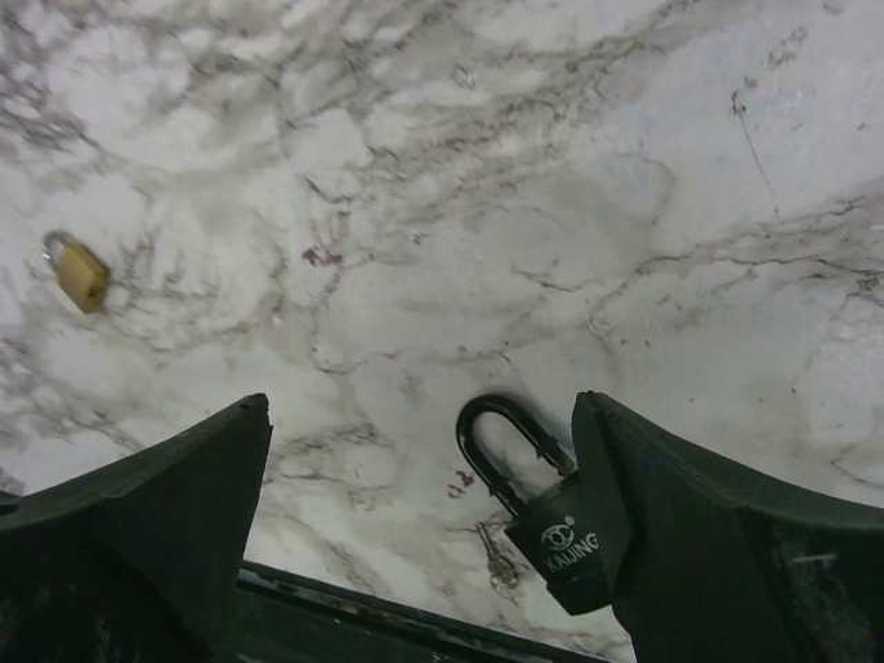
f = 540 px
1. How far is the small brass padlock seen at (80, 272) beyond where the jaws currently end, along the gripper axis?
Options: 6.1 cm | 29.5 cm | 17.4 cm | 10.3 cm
17.4 cm
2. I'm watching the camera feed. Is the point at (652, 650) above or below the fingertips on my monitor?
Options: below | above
below
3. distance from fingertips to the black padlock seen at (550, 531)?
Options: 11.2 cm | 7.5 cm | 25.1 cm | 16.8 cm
11.2 cm
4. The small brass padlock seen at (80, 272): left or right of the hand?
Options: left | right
left
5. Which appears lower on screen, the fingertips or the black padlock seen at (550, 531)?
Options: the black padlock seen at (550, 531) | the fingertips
the black padlock seen at (550, 531)
